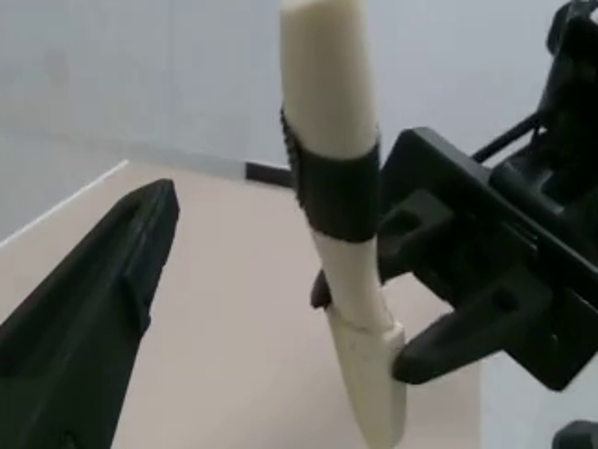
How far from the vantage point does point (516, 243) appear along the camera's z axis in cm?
24.5

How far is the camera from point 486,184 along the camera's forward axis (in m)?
0.253

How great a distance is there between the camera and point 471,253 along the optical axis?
26.4 centimetres

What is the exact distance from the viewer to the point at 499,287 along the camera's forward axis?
0.234m
